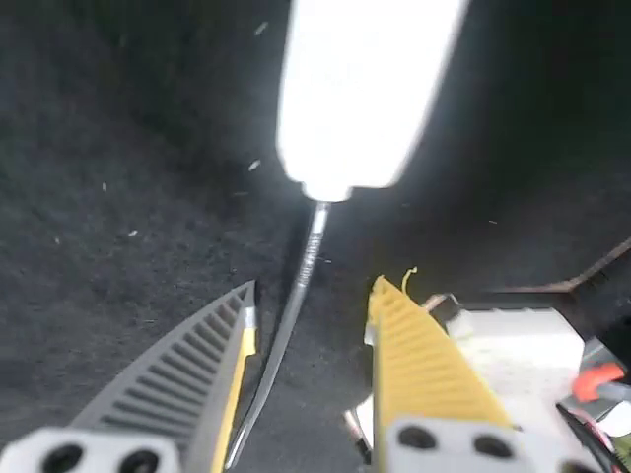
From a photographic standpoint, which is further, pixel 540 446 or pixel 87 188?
pixel 87 188

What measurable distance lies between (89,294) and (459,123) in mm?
125

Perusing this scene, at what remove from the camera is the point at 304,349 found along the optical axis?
0.580ft

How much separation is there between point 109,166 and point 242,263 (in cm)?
5.0

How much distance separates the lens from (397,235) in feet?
0.50

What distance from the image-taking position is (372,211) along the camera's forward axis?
0.14 m

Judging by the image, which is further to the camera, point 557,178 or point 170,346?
point 557,178

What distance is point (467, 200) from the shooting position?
0.15 metres

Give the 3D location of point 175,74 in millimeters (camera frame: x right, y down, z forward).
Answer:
(-31, -38, 110)

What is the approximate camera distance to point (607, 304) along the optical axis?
0.20 metres

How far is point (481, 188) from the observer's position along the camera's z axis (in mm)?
147

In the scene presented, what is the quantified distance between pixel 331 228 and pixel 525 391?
5.25 inches

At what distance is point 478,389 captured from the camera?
8.6 cm

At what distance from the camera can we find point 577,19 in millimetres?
121

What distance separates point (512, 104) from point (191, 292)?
4.52 inches

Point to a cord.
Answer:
(304, 271)

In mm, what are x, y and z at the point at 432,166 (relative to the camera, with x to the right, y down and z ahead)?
(40, -20, 139)

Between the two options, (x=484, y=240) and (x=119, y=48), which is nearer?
(x=119, y=48)
